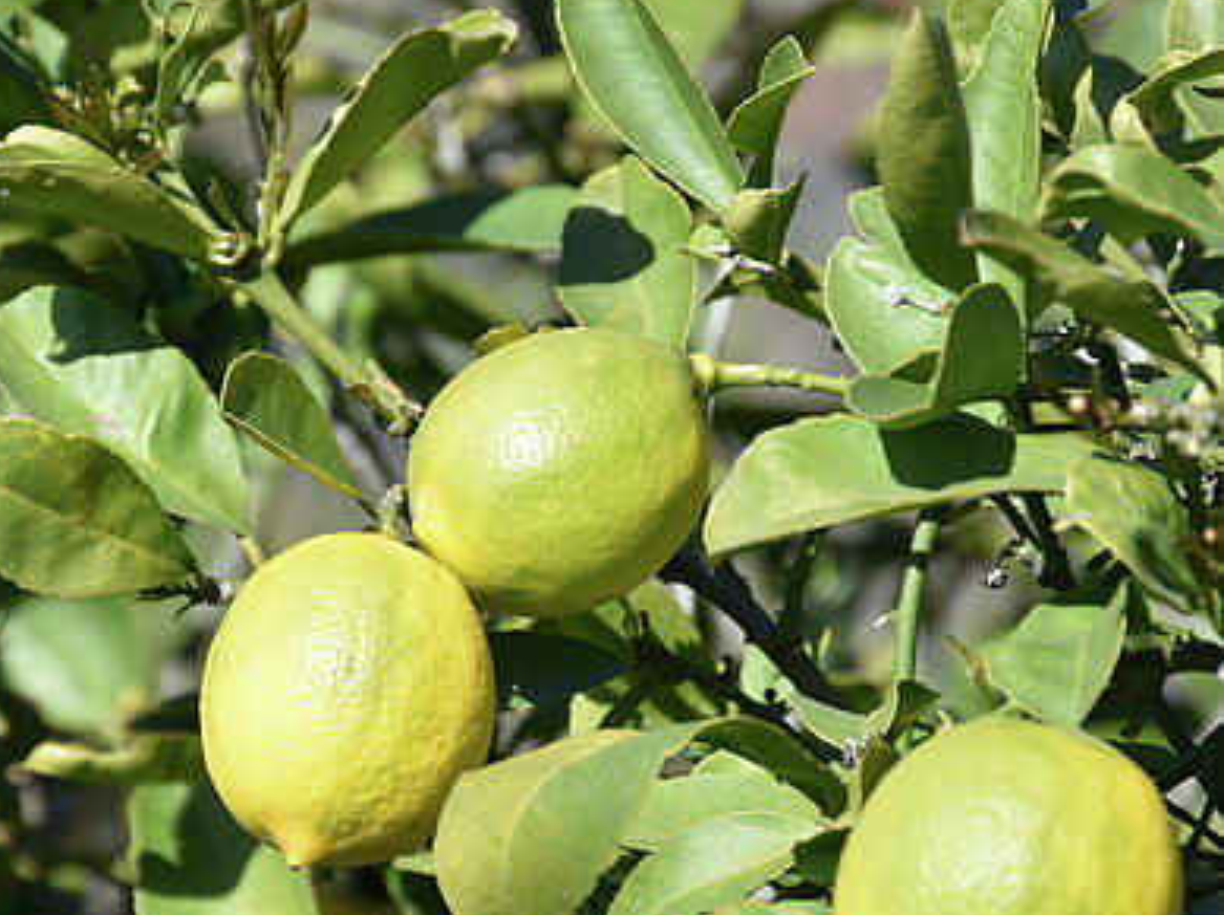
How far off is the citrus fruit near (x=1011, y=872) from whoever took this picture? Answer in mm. 568mm
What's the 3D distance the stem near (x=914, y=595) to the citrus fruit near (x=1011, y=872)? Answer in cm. 9.6cm
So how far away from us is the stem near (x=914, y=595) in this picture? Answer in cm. 65.0cm
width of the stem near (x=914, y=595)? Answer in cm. 0.5cm
